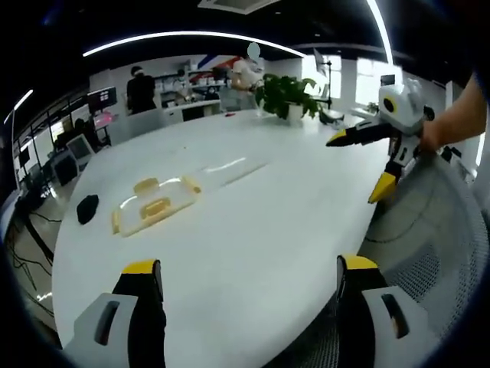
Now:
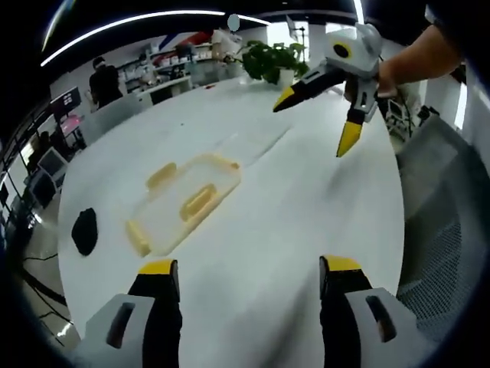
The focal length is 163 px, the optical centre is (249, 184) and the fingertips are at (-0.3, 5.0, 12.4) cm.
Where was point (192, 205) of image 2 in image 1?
[149, 209]
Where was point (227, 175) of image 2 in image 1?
[188, 195]
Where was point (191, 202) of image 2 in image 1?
[149, 206]
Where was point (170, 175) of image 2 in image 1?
[150, 186]
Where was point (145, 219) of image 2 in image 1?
[123, 211]
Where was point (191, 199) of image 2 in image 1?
[150, 204]
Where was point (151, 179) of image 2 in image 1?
[136, 186]
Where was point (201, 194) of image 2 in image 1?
[157, 203]
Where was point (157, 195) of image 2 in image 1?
[137, 197]
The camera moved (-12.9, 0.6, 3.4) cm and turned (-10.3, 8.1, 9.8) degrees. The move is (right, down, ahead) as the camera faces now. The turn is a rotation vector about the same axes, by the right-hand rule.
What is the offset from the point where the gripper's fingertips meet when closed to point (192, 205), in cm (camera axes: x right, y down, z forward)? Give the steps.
In image 1: (149, 209)
Lens distortion: too large to triangulate
Depth by eye ~ 18.3 cm
Right of the camera ~ -6.7 cm
Down from the camera ~ 2.5 cm
Offset = (right, down, depth) - fingertips = (-6.7, 2.5, 18.3) - (-0.3, 5.0, 12.4) = (-6.4, -2.5, 5.9) cm
Between the fingers? no
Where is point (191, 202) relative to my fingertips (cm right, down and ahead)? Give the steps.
In image 1: (149, 206)
Lens distortion: too large to triangulate
Depth by eye ~ 18.2 cm
Right of the camera ~ -6.7 cm
Down from the camera ~ 2.1 cm
Offset = (right, down, depth) - fingertips = (-6.7, 2.1, 18.2) - (-0.3, 5.0, 12.4) = (-6.4, -2.9, 5.8) cm
Between the fingers? no
